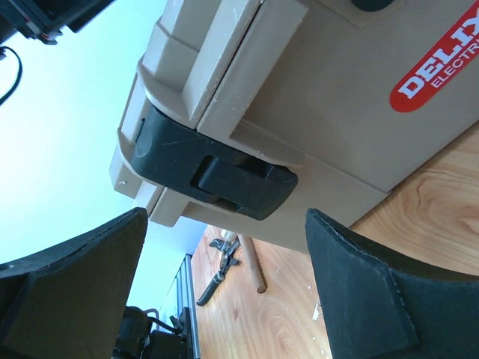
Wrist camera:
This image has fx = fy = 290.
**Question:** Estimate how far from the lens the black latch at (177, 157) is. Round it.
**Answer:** Approx. 18 cm

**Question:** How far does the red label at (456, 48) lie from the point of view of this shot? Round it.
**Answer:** Approx. 17 cm

